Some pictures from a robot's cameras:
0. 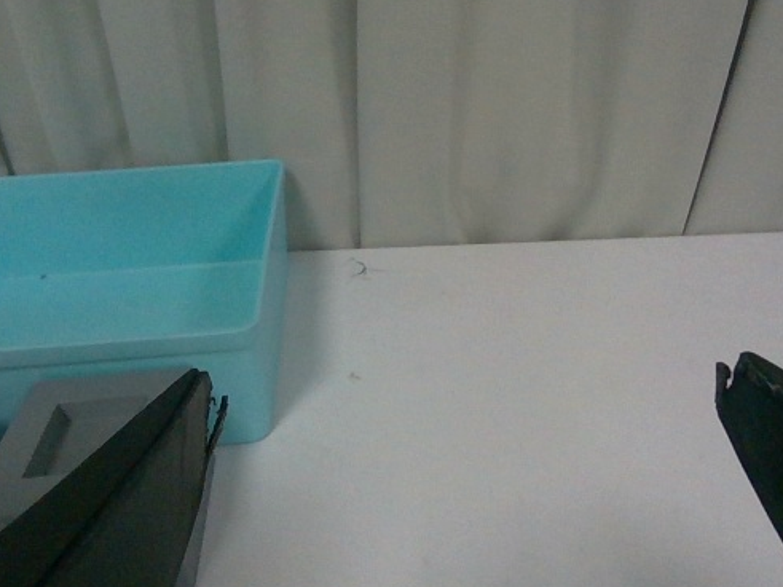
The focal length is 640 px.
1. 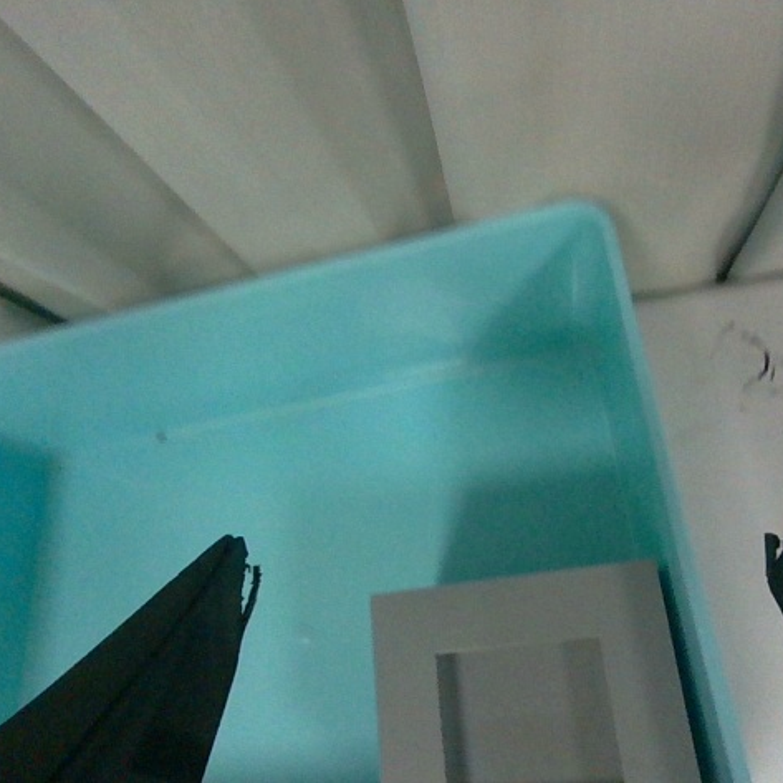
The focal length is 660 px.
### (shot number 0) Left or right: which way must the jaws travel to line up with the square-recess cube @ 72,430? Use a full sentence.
To center on the square-recess cube @ 72,430, the arm must translate left.

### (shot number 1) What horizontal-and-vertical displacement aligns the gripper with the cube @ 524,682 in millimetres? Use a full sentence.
Centering the claw on the cube @ 524,682 means moving it 20 mm right and 107 mm down.

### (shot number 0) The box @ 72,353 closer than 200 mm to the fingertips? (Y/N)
N

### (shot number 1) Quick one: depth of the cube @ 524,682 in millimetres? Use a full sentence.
The z-distance from the camera to the cube @ 524,682 is 200 mm.

